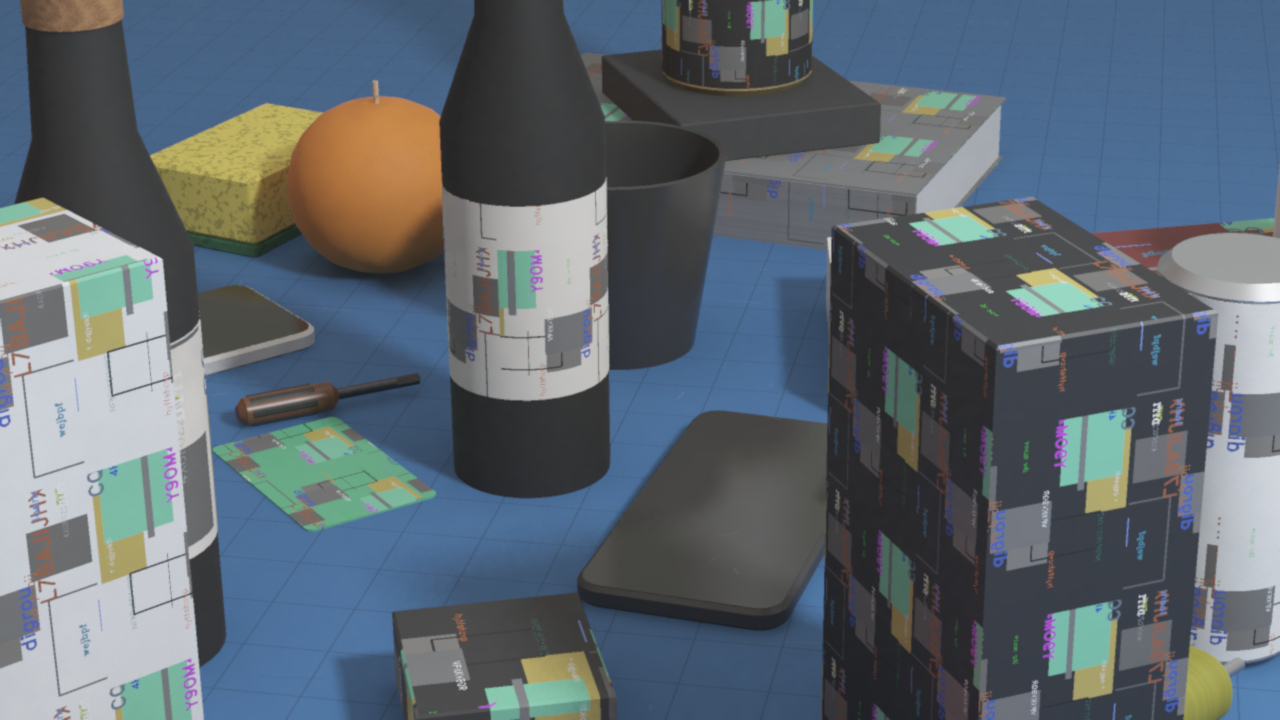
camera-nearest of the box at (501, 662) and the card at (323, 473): the box
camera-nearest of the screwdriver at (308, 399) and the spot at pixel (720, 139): the screwdriver at (308, 399)
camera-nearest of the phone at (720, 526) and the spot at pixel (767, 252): the phone at (720, 526)
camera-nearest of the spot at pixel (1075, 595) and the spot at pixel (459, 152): the spot at pixel (1075, 595)
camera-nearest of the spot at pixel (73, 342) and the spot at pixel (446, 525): the spot at pixel (73, 342)
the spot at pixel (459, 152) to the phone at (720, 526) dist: 16 centimeters
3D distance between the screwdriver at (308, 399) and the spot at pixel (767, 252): 27 centimeters
